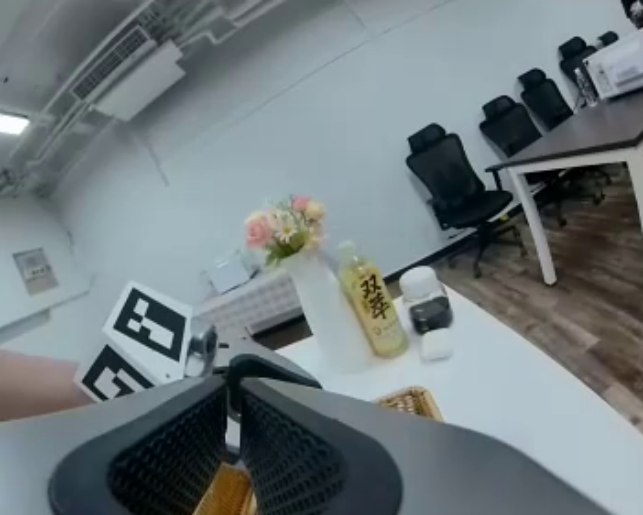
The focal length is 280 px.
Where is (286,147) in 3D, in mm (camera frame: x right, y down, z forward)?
(-285, -1010, 2444)

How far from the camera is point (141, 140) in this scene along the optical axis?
237.5 centimetres

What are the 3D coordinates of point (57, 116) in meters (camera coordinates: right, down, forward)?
(-2.506, -1.425, 1.706)

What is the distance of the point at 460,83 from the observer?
7.711 ft

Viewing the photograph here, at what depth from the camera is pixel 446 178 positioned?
7.617 ft

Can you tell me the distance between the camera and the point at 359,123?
241.3 centimetres

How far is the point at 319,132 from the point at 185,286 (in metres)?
2.063

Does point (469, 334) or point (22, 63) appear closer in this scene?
point (469, 334)

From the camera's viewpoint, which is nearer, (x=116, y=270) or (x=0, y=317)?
(x=0, y=317)

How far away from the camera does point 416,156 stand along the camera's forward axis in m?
2.313

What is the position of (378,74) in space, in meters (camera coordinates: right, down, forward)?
(0.604, -1.633, 2.323)

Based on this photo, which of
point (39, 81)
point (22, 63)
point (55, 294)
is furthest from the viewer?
point (55, 294)

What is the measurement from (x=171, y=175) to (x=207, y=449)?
294.1cm

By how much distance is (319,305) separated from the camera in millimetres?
484

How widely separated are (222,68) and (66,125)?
171.5cm

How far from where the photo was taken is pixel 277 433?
0.081m

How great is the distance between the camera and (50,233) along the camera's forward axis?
91.08 inches

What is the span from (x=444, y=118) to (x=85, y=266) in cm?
431.9

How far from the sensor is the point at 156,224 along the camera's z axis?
100.85 inches

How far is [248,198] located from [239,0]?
185.4 centimetres

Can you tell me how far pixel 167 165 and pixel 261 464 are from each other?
298.9cm

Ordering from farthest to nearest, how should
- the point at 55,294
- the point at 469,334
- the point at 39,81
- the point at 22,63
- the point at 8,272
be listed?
1. the point at 55,294
2. the point at 8,272
3. the point at 39,81
4. the point at 22,63
5. the point at 469,334
